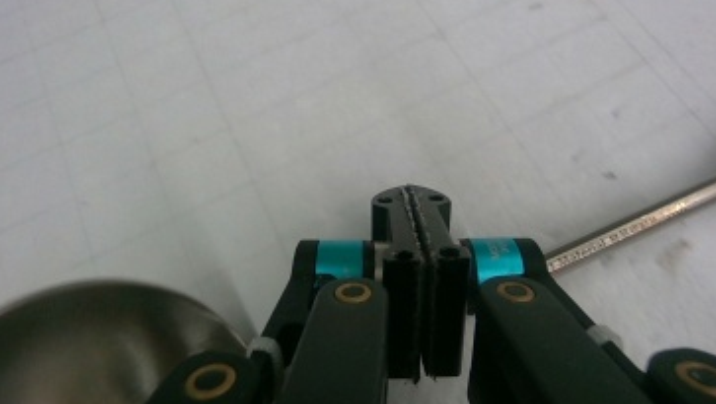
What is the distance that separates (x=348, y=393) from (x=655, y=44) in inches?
5.36

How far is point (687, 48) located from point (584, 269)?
76 mm

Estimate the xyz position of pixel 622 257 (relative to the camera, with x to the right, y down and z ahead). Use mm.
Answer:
(65, 14, 105)

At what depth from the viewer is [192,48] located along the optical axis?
0.445 ft

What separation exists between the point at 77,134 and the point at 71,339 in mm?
66

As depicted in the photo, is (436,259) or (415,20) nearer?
(436,259)

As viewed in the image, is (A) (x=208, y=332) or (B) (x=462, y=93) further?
(B) (x=462, y=93)

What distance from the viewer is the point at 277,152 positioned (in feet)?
0.40

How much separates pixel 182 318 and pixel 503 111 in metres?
0.10

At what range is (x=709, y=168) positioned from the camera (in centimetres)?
11.1

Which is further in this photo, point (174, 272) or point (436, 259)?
point (174, 272)

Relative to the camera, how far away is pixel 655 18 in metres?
0.13

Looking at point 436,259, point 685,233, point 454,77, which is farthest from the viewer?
point 454,77

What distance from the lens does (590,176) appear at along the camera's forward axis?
0.11 m

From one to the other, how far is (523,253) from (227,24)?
11.5 cm

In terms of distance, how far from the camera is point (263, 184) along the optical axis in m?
0.12

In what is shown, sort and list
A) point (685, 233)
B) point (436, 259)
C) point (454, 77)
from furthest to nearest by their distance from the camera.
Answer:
point (454, 77), point (685, 233), point (436, 259)

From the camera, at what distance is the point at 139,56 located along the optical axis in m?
0.14

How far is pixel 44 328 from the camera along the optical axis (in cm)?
9.0

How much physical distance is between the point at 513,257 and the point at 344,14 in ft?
0.32

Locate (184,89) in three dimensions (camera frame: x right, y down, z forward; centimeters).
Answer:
(-5.2, -3.4, 13.0)

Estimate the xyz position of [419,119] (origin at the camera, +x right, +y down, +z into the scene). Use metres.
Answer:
(0.017, -0.023, 0.122)

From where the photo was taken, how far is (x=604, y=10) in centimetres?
13.1
